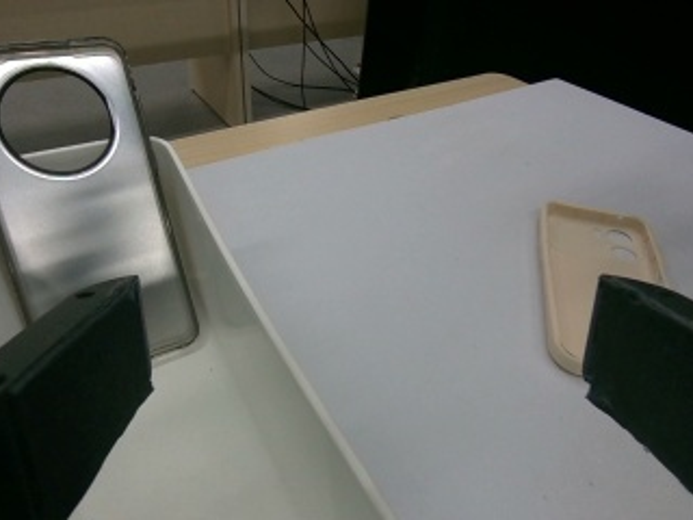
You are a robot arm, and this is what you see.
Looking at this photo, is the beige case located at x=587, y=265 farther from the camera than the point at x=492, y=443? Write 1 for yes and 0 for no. 1
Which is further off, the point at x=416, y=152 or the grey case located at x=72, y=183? point at x=416, y=152
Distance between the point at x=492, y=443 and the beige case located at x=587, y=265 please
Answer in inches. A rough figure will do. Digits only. 7
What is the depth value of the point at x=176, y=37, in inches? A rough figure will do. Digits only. 60
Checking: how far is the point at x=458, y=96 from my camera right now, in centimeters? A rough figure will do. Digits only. 62
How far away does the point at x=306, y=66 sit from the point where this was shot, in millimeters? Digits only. 2309
